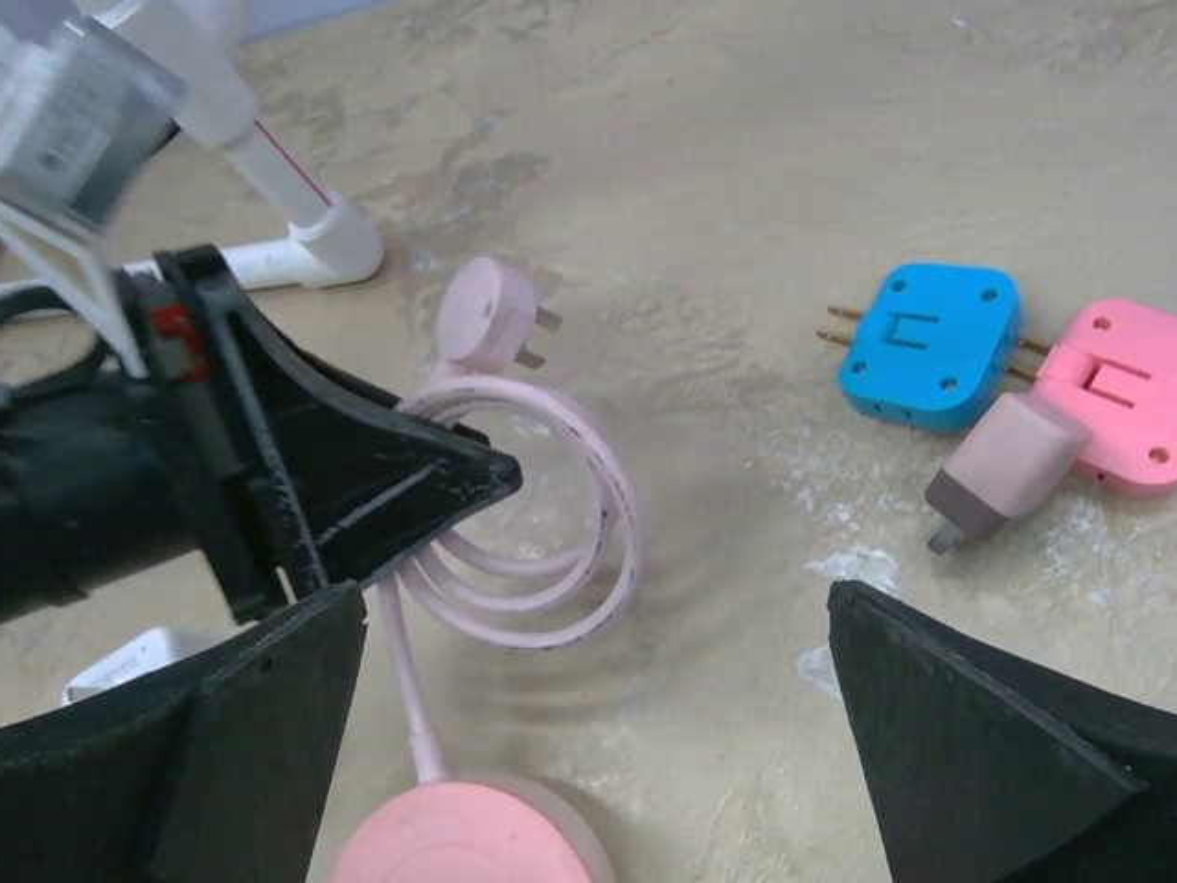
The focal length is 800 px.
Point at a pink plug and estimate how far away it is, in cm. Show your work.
Position in the image: (491, 311)
Opposite edges: (496, 374), (500, 264)
Size in pixels = √((500 − 496)² + (374 − 264)²) = 110 px
Real size ≈ 3.5 cm
Distance = focal length × real size ÷ size in pixels = 800 × 3.5 ÷ 110 = 25.5 cm
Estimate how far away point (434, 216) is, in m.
0.454
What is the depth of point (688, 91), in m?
0.428
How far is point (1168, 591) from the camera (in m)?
0.263
